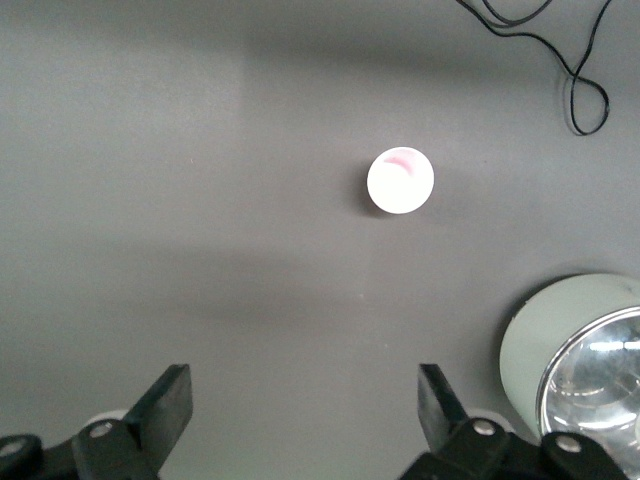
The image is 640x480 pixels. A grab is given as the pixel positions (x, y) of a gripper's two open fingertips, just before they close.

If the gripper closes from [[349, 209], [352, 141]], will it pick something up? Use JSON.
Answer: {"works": false, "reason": "misses"}

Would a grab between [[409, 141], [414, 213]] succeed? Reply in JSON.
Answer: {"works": true}

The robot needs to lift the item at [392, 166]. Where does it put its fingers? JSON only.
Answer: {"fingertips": [[407, 143], [407, 214]]}

